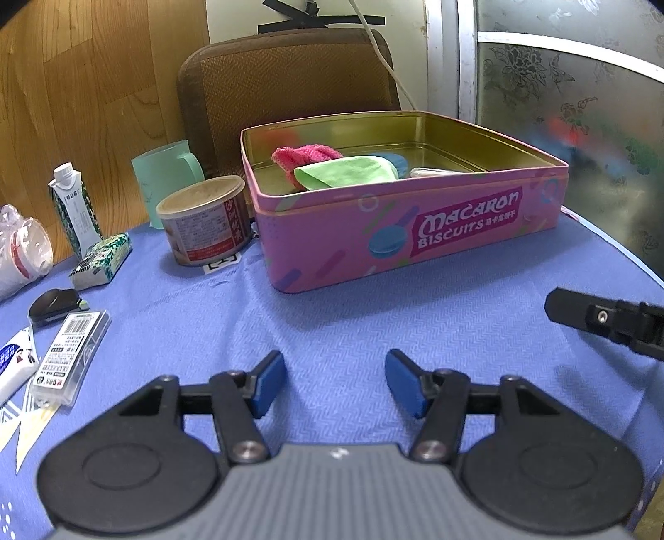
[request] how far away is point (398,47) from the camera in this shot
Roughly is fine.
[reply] 45cm
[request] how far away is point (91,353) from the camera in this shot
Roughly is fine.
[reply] 17cm
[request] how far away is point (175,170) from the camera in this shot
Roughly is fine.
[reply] 31cm
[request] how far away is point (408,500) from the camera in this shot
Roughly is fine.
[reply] 5cm
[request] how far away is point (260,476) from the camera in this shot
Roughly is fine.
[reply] 5cm
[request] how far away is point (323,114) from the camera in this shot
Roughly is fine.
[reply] 44cm
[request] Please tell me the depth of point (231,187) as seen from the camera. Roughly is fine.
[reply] 25cm
